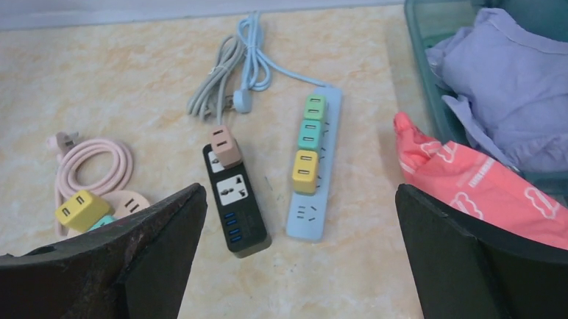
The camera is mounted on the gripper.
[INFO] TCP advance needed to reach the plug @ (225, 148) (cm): 16
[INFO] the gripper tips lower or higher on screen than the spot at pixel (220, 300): higher
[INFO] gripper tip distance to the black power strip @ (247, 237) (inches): 10
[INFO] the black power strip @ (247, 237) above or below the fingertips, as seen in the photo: below
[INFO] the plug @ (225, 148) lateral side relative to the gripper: left
